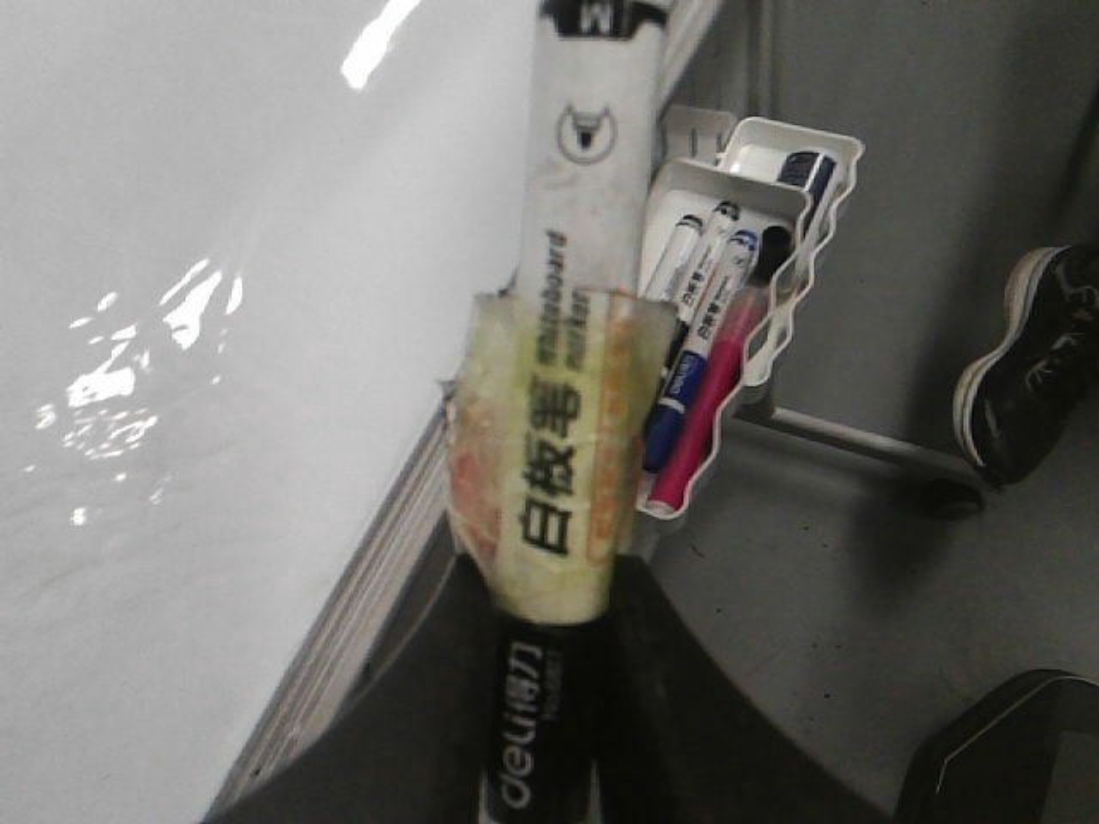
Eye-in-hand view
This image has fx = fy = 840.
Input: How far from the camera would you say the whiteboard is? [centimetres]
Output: 22.8 centimeters
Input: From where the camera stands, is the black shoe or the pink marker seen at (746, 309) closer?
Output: the pink marker
